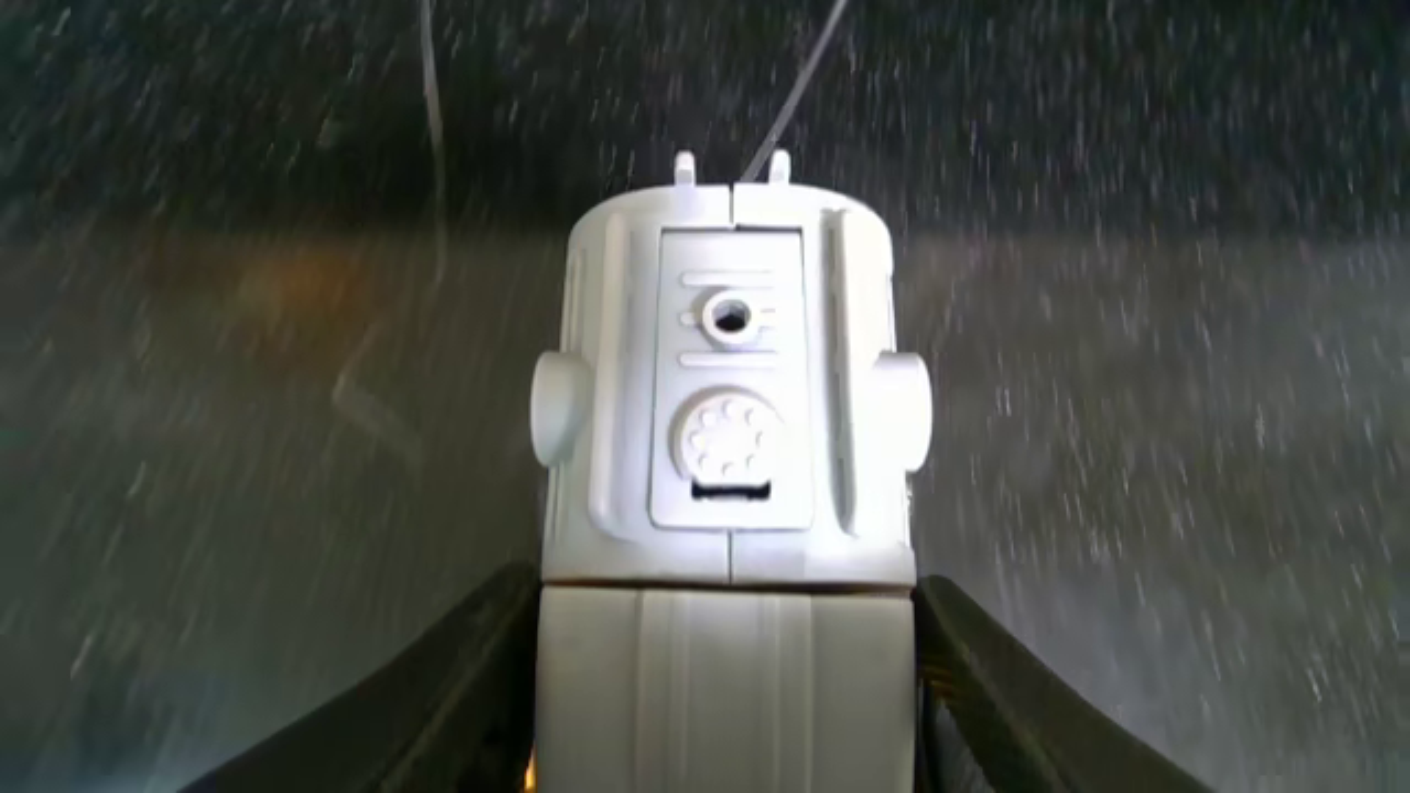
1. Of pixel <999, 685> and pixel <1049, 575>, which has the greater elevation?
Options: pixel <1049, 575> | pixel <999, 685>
pixel <999, 685>
